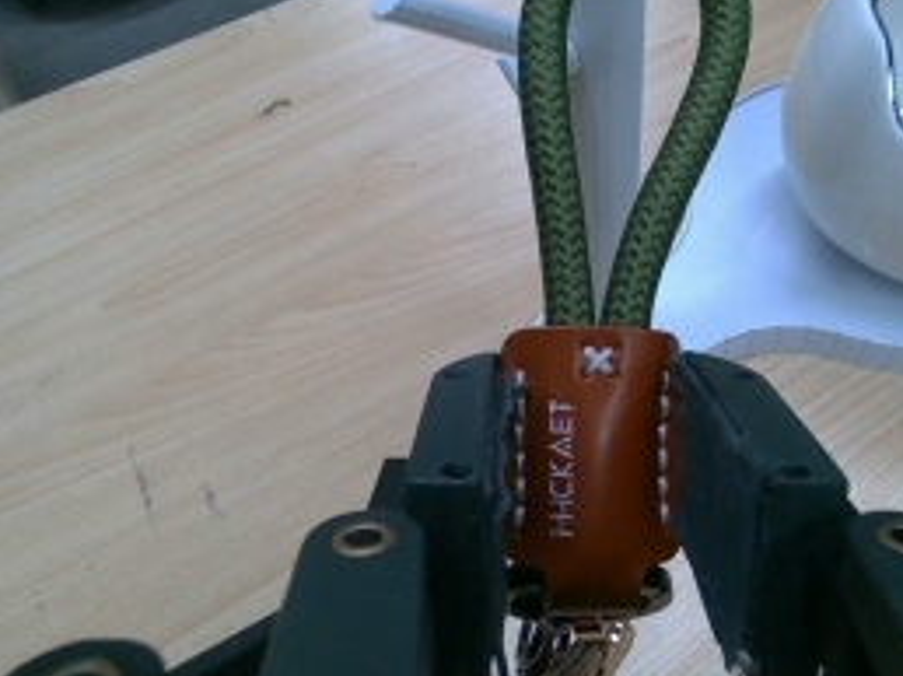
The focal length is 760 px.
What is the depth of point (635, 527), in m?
0.10
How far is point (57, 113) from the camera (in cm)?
41.2
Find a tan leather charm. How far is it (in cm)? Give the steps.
Location: (593, 425)
Edges: (589, 327), (589, 614)
Size in pixels = 614 - 327 = 287 px
Physical size ≈ 3.7 cm
Depth = focal length · physical size / size in pixels = 760 · 3.7 / 287 = 9.8 cm
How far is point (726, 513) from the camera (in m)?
0.08
